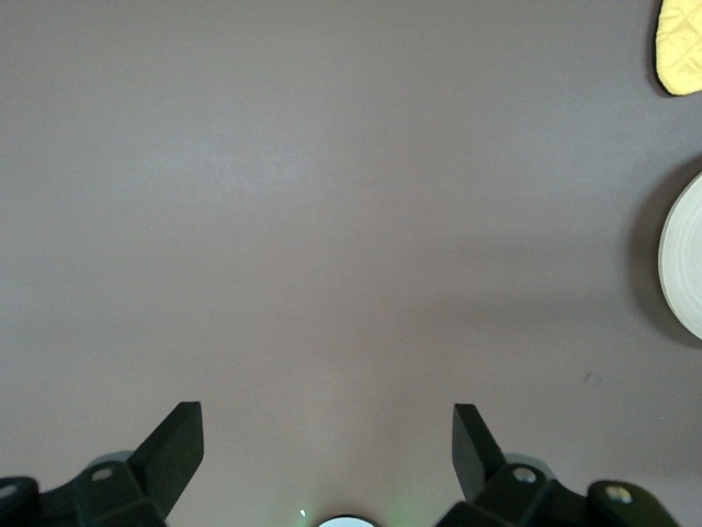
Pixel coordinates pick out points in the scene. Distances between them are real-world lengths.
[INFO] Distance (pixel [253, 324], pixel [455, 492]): 43 centimeters
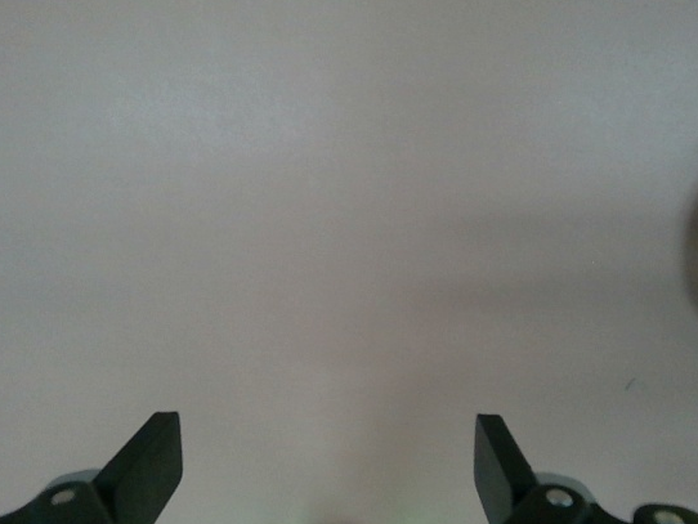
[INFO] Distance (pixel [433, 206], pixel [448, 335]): 17 centimeters
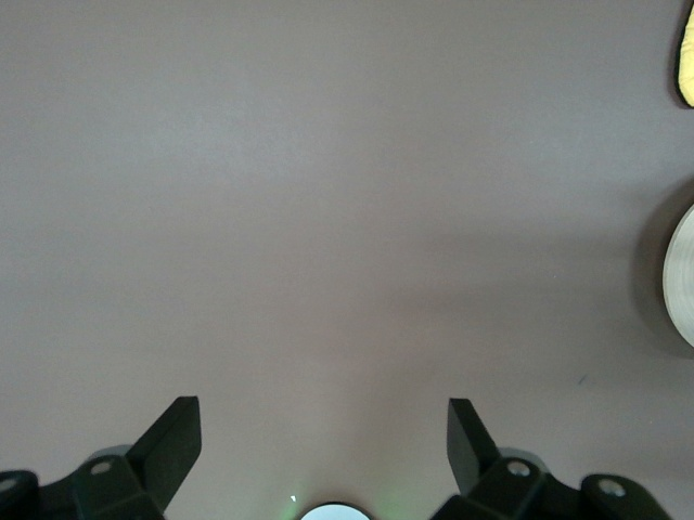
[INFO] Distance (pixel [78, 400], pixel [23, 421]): 11 centimeters
